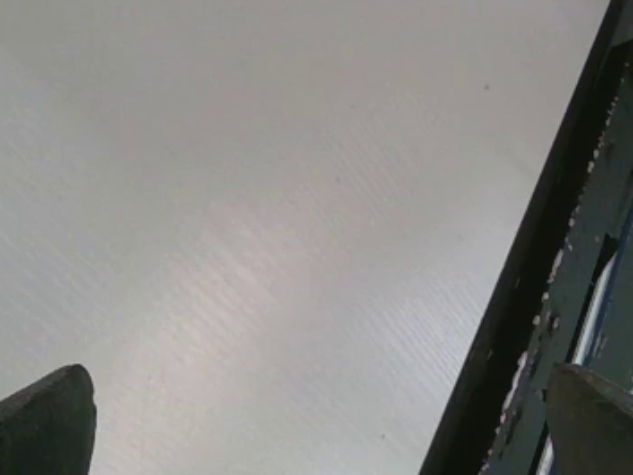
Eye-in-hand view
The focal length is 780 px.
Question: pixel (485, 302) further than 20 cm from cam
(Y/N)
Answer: Y

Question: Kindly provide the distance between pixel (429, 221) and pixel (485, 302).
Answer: 6.1 cm

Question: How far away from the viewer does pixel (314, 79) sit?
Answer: 35.0 cm

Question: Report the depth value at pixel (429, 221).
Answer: 39.5 cm

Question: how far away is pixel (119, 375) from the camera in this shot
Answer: 26.3 cm

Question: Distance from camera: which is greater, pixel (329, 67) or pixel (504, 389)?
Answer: pixel (504, 389)

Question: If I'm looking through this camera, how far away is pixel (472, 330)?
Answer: 41.0 cm

